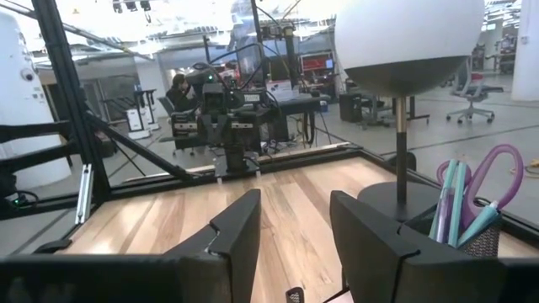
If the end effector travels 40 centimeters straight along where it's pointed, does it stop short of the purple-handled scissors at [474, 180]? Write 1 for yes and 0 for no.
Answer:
0
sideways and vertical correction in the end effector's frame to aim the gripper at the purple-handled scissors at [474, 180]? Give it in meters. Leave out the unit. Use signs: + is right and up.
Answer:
(0.206, -0.071)
